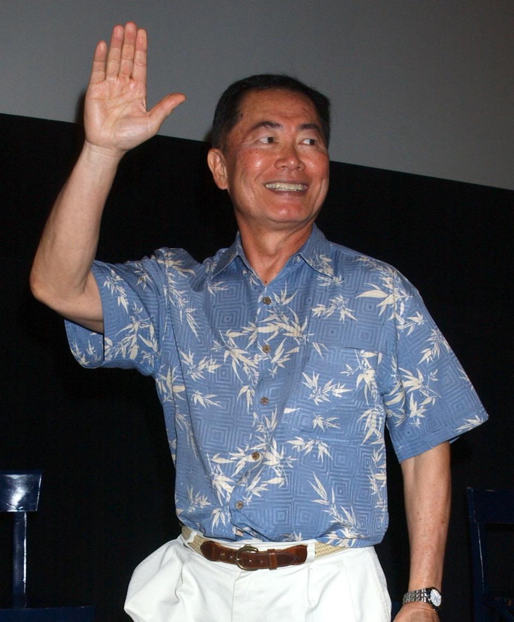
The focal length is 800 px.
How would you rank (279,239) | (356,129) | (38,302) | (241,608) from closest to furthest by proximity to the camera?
(241,608), (279,239), (38,302), (356,129)

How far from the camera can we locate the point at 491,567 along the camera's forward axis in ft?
9.56

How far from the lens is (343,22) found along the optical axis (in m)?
2.74

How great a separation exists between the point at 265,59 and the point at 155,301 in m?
1.27

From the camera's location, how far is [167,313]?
163 centimetres

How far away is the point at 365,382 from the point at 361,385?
0.03 ft

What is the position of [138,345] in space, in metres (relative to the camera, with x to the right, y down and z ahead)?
(-0.24, 0.07, 1.60)

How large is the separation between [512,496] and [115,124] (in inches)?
61.4

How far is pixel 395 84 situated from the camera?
2.84m

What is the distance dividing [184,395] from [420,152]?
65.8 inches

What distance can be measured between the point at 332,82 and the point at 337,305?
1.39 meters

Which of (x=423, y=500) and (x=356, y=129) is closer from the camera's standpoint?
(x=423, y=500)

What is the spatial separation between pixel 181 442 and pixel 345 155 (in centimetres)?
150

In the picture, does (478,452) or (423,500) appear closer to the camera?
(423,500)

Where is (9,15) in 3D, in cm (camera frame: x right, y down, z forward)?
(-70, -84, 227)

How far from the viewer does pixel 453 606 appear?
112 inches

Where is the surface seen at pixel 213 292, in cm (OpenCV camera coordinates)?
(-9, -4, 164)

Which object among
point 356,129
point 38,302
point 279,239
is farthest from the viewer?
point 356,129

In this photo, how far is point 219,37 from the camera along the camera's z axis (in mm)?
2537

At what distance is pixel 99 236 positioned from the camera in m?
2.43

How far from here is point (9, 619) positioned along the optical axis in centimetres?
193

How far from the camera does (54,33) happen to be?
90.9 inches

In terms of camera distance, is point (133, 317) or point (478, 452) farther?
point (478, 452)
